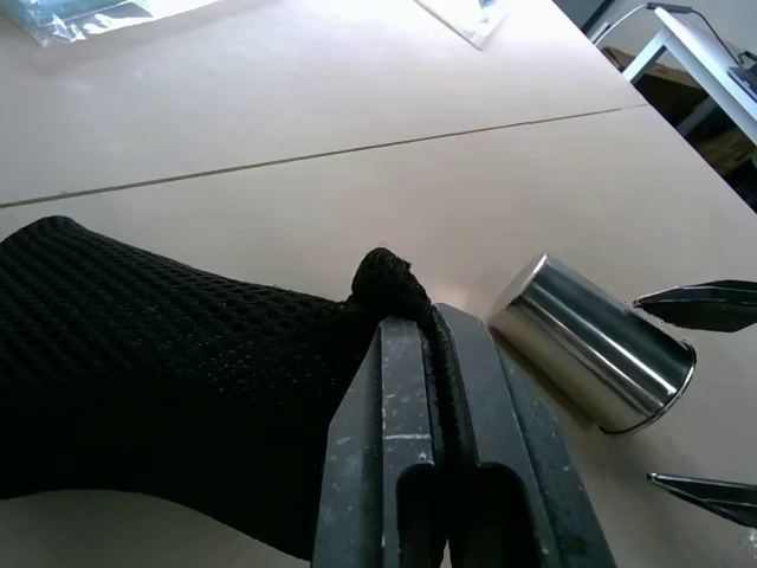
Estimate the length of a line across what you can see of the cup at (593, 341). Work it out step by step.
Real size: about 5.1 cm
Edges: (557, 385), (623, 305)
Size in pixels = sqrt((623 - 557)^2 + (385 - 305)^2) = 104 px
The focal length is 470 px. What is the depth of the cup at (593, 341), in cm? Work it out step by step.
Distance = focal length * real size / size in pixels = 470 * 5.1 / 104 = 23.0 cm
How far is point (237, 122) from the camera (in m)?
0.24
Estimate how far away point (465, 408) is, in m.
0.07
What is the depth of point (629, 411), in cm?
21.7
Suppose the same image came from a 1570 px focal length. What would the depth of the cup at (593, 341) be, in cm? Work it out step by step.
Distance = focal length * real size / size in pixels = 1570 * 5.1 / 104 = 77.0 cm
